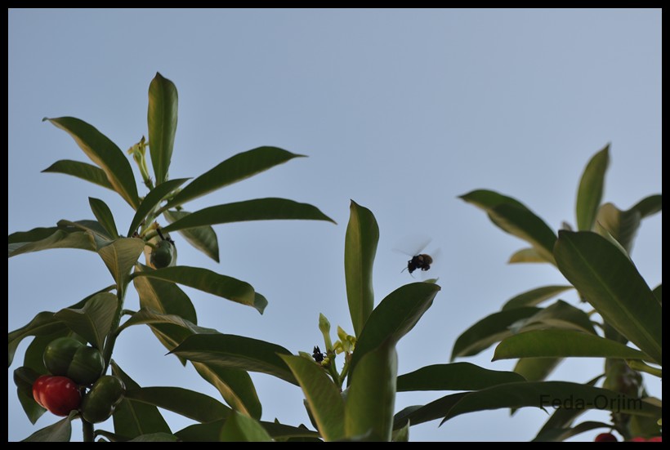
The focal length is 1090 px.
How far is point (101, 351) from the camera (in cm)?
76.3
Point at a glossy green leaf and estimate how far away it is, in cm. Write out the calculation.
Position in the image: (551, 398)
Edge pixels: (446, 411), (659, 408)
Size in the image = sqrt((659 - 446)**2 + (411 - 408)**2) = 213 px
Actual size ~ 12.4 cm
Distance from the camera = focal length * actual size / size in the image = 1090 * 12.4 / 213 = 63.5 cm
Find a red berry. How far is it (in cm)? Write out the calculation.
Position in the image: (56, 394)
Edge pixels: (33, 384), (79, 403)
Size in the image = sqrt((79 - 33)**2 + (403 - 384)**2) = 50 px
Actual size ~ 3.4 cm
Distance from the camera = focal length * actual size / size in the image = 1090 * 3.4 / 50 = 74.1 cm
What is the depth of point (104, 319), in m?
0.749
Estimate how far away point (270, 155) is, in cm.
80.5
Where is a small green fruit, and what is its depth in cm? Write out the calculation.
Position in the image: (73, 360)
Edge pixels: (44, 349), (101, 371)
Size in the image = sqrt((101 - 44)**2 + (371 - 349)**2) = 61 px
Actual size ~ 4.2 cm
Distance from the camera = focal length * actual size / size in the image = 1090 * 4.2 / 61 = 75.0 cm
